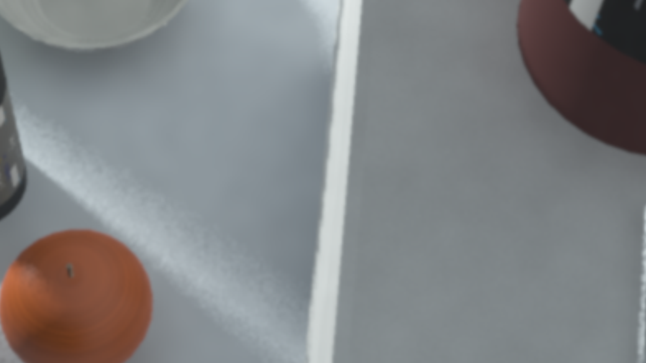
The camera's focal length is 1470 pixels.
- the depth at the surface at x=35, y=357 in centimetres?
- ~69.2 centimetres
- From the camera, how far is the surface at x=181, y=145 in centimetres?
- ~79.9 centimetres
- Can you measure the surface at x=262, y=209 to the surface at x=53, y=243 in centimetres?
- ~12.7 centimetres
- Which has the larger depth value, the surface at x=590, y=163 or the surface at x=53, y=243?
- the surface at x=53, y=243
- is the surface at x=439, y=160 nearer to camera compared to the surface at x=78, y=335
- yes
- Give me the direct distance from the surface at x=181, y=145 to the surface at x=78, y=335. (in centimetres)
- ~15.1 centimetres
